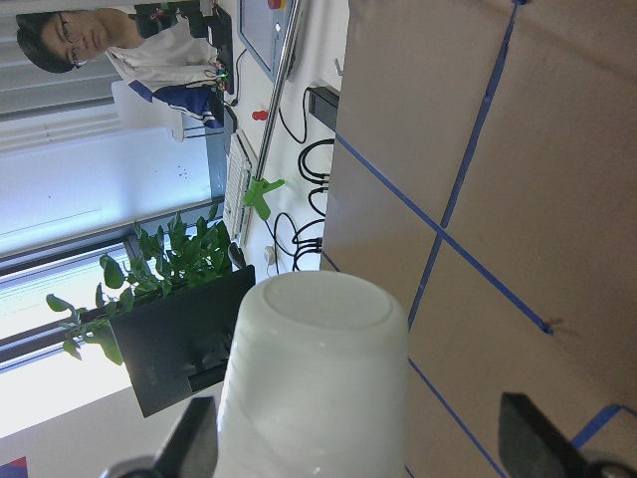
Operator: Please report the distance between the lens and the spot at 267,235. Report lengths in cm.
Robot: 131.6 cm or so.
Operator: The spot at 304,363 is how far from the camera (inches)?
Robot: Approximately 5.5 in.
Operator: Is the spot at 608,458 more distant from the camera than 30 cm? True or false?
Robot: true
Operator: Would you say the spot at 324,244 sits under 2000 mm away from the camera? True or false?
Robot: true
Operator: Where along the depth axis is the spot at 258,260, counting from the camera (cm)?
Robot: Close to 146.0 cm.
